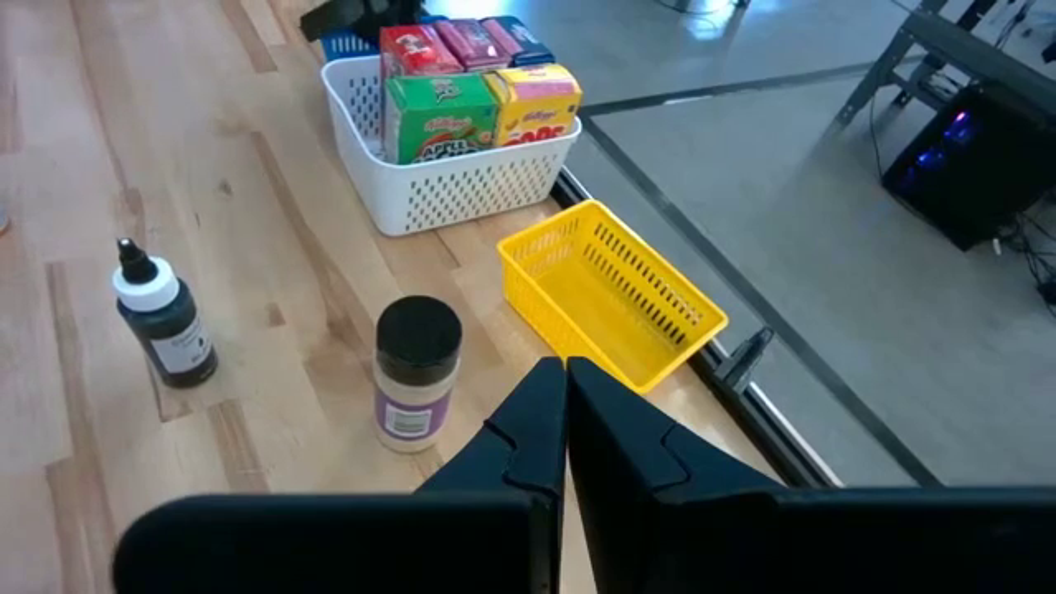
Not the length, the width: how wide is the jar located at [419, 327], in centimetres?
4.4 cm

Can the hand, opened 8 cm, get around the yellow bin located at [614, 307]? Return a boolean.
false

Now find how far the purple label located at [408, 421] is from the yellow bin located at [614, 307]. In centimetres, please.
21.1 cm

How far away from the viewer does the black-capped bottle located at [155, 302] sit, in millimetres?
280 mm

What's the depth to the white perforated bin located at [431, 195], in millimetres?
425 mm

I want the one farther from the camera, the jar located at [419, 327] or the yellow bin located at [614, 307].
the yellow bin

